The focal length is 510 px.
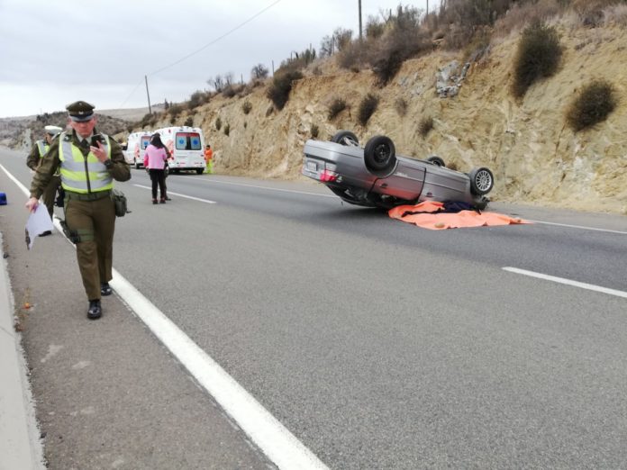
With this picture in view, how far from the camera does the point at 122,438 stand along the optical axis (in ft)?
8.54

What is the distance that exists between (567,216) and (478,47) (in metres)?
9.59

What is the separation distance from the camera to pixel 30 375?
3.33m

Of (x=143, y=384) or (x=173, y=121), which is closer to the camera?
(x=143, y=384)

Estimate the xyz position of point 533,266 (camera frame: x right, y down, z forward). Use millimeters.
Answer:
(2646, 384, 6168)

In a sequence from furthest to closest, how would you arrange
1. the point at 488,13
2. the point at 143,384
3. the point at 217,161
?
the point at 217,161 > the point at 488,13 > the point at 143,384

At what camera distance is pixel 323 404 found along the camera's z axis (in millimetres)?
2914

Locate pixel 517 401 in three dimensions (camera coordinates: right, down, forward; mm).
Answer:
(1166, 950, 2934)

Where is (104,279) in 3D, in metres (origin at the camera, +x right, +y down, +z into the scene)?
(-2.06, 0.44, 5.04)

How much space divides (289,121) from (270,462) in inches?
1078

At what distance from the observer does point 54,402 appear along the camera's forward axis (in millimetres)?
2957

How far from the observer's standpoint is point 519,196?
47.1 feet

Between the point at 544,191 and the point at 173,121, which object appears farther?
the point at 173,121

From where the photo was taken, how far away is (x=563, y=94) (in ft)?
48.4

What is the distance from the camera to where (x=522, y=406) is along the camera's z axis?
113 inches

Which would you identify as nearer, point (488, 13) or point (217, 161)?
point (488, 13)

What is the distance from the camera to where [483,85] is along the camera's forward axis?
17.5m

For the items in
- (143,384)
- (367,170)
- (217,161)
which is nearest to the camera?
(143,384)

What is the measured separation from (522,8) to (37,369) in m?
19.9

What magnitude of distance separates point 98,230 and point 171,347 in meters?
1.55

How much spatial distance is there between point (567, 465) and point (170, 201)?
1269 cm

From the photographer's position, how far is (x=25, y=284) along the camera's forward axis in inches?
221

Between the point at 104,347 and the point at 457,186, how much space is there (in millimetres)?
8445
